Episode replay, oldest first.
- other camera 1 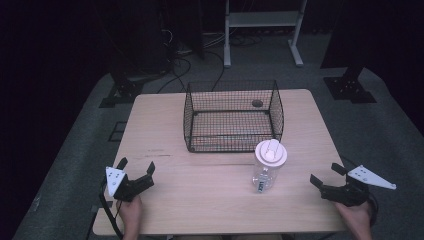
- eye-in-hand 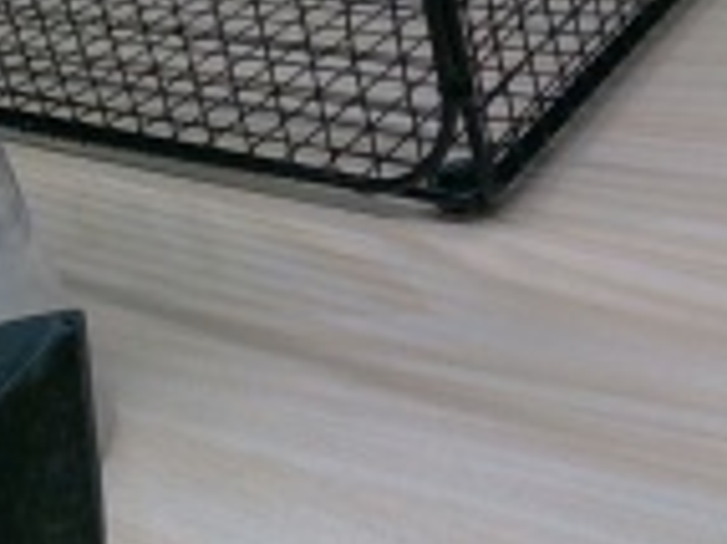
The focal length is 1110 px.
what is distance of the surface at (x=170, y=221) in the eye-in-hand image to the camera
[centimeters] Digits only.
29.9
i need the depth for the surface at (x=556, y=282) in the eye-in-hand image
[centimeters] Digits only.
24.5
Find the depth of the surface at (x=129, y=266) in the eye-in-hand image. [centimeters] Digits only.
28.5
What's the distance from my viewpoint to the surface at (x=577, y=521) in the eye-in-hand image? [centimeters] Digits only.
19.1
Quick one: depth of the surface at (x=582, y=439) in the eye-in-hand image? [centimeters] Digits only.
20.6
